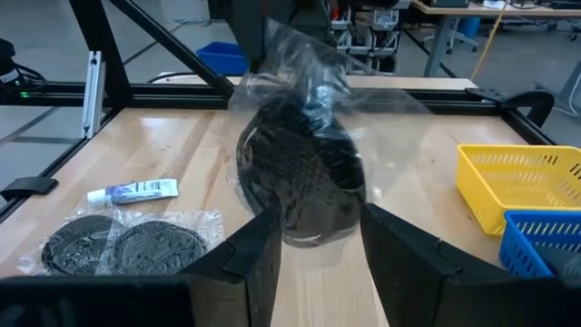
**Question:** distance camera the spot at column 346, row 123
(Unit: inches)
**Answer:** 4.3

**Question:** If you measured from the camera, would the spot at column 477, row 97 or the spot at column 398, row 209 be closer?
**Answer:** spot at column 398, row 209

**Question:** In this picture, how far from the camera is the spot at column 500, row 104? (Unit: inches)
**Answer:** 21.0

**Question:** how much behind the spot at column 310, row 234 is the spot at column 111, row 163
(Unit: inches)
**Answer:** 12.2

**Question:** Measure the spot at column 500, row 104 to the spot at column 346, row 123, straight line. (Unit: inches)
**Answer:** 22.3

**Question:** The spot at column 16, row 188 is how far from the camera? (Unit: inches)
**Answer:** 14.7

